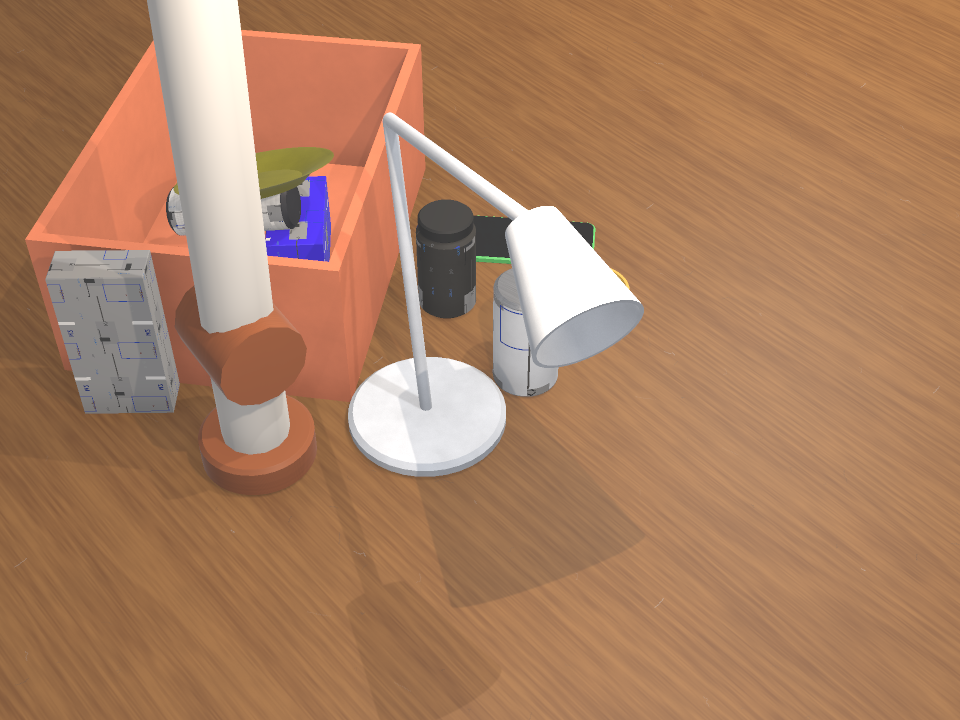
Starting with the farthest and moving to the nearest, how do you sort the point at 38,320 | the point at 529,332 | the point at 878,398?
the point at 38,320 → the point at 878,398 → the point at 529,332

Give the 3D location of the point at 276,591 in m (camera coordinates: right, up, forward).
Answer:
(-0.177, -0.202, 1.159)

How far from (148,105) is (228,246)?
48.6 centimetres

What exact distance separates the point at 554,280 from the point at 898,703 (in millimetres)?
497

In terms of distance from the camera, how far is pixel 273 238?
1.394 meters

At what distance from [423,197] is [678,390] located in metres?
0.417

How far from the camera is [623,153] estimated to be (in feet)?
5.356

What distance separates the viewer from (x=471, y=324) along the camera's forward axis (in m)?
1.408

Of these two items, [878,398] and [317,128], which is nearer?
[878,398]

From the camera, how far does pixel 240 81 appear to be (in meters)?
0.980

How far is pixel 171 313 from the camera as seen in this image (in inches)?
50.33

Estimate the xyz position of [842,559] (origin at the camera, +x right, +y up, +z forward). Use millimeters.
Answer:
(323, -178, 1183)

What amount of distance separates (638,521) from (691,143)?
612 mm

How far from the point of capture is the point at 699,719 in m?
1.068

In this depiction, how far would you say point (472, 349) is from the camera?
1.380m

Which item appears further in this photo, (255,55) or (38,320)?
(255,55)

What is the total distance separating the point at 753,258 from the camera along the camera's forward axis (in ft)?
4.876
